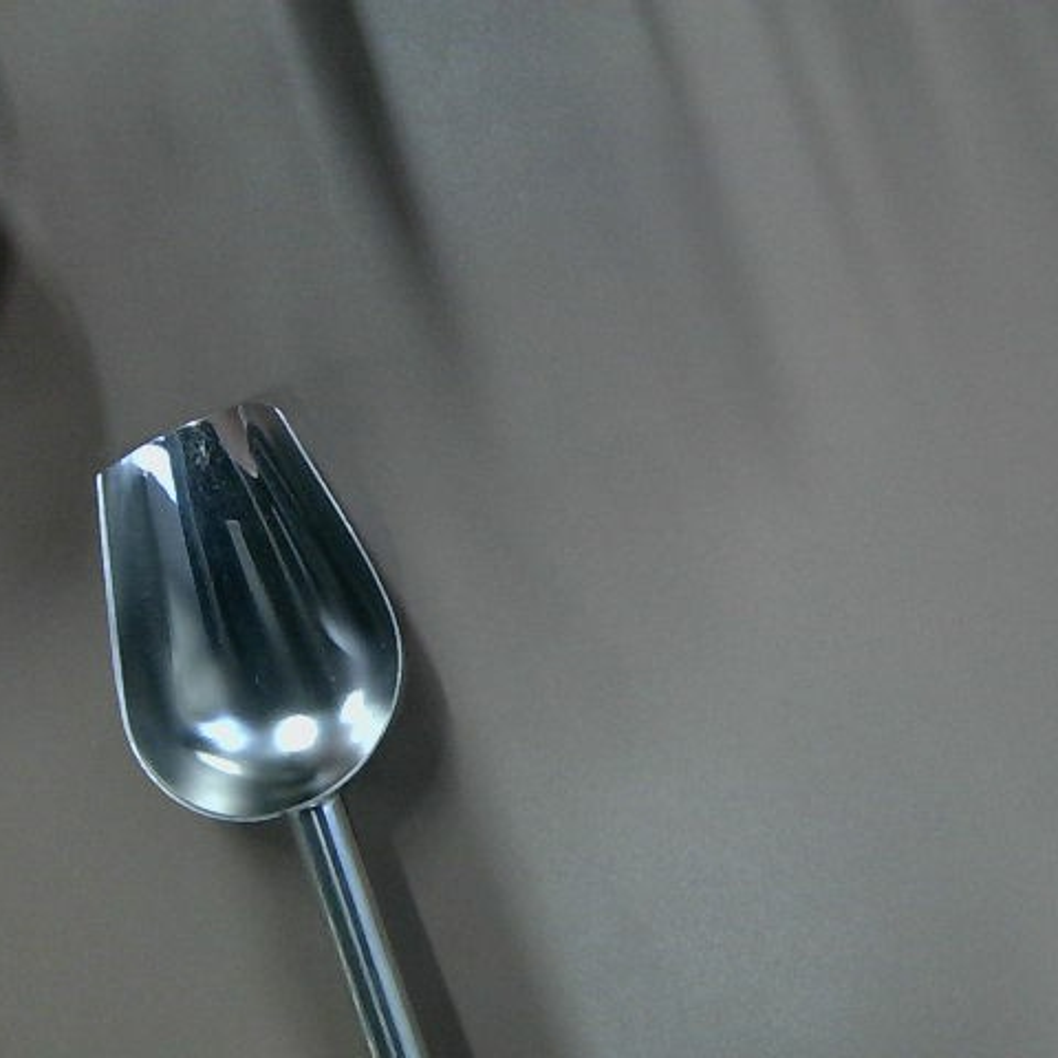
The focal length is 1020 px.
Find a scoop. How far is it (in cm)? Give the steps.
Position in the image: (245, 649)
Edge pixels: (135, 753), (390, 725)
Apparent size = √((390 − 135)² + (753 − 725)²) = 257 px
Actual size ≈ 8.6 cm
Depth = focal length × actual size / apparent size = 1020 × 8.6 / 257 = 34.1 cm
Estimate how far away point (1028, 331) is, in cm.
38.1
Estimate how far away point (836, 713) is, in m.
0.38
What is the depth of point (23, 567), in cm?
38.1
